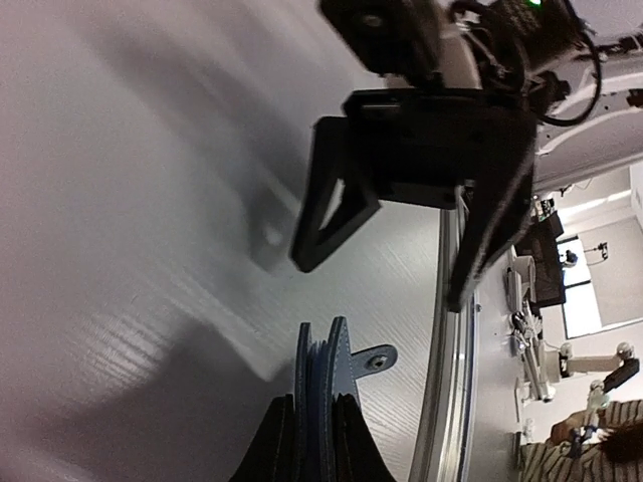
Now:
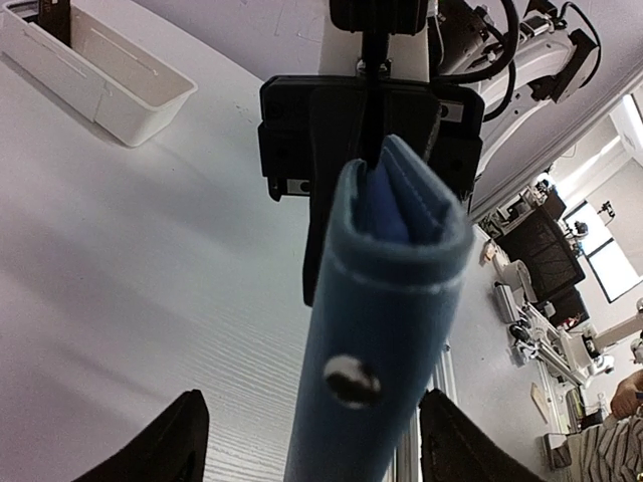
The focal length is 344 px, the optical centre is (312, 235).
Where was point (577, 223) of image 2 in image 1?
[568, 251]
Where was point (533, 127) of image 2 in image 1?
[593, 136]
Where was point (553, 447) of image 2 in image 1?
[520, 447]
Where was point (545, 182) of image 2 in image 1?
[551, 201]
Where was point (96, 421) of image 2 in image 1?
[114, 264]
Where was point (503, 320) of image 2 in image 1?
[509, 306]
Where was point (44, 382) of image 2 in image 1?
[45, 174]
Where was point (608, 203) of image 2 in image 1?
[605, 244]
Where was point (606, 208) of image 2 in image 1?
[601, 248]
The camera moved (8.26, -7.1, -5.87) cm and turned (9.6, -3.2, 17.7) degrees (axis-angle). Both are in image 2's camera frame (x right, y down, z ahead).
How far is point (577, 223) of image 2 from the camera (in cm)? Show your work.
Match in image 1: (568, 251)
Lens distortion: too large to triangulate
Estimated depth ~ 228.4 cm
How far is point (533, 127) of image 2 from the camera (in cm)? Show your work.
Match in image 1: (593, 136)
Lens distortion: too large to triangulate
Estimated depth ~ 65.8 cm
